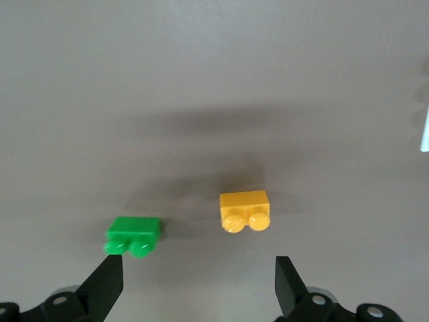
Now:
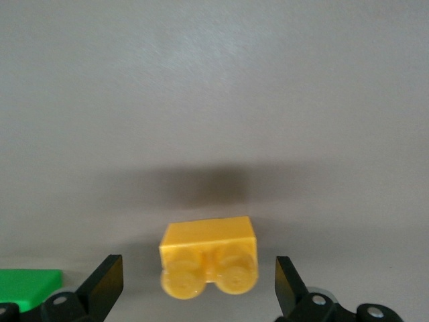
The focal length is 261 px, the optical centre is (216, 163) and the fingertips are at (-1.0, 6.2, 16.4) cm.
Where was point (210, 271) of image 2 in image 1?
[246, 219]
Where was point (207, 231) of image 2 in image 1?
[242, 199]
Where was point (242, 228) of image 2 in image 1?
[261, 198]
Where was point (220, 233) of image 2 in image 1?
[249, 200]
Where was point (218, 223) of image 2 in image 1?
[248, 194]
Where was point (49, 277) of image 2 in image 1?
[155, 221]
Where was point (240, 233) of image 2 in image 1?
[260, 201]
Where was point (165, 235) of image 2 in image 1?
[221, 201]
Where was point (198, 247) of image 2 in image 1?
[239, 208]
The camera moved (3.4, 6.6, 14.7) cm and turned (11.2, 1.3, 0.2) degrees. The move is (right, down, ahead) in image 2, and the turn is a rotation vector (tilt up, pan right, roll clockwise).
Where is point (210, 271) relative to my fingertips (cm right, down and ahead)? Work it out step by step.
In image 1: (246, 219)
Lens distortion: small
Without the rotation = (246, 219) rotated by (-11.2, -1.3, -0.2) degrees = (242, 275)
Disparity in x = 242 - 210 = 32 px
Pixels from centre = 242 - 216 = 26 px
Depth = (focal length * move right - pixels from centre * move ahead) / disparity = (261 * 3.4 - 26 * 14.7) / 32 = (887.4 - 382.2) / 32 = 505.2 / 32 = 15.8 cm
Right of the camera = (x - centre x) * depth / focal length = (210 - 216) * 15.8 / 261 = -0.4 cm
Down from the camera = (y - centre y) * depth / focal length = (271 - 163) * 15.8 / 261 = 6.5 cm
From the fingertips = (right, down, depth) - fingertips = (-0.4, 6.5, 15.8) - (-1.0, 6.2, 16.4) = (0.6, 0.3, -0.6) cm
Between the fingers? yes
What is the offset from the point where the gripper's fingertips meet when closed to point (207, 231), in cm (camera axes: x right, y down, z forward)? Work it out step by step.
In image 1: (242, 199)
Lens distortion: small
Without the rotation = (242, 199) rotated by (-11.2, -1.3, -0.2) degrees = (237, 253)
Disparity in x = 237 - 207 = 30 px
Pixels from centre = 237 - 216 = 21 px
Depth = (focal length * move right - pixels from centre * move ahead) / disparity = (261 * 3.4 - 21 * 14.7) / 30 = (887.4 - 308.7) / 30 = 578.7 / 30 = 19.3 cm
Right of the camera = (x - centre x) * depth / focal length = (207 - 216) * 19.3 / 261 = -0.7 cm
Down from the camera = (y - centre y) * depth / focal length = (231 - 163) * 19.3 / 261 = 5.0 cm
From the fingertips = (right, down, depth) - fingertips = (-0.7, 5.0, 19.3) - (-1.0, 6.2, 16.4) = (0.3, -1.2, 2.9) cm
Between the fingers? no
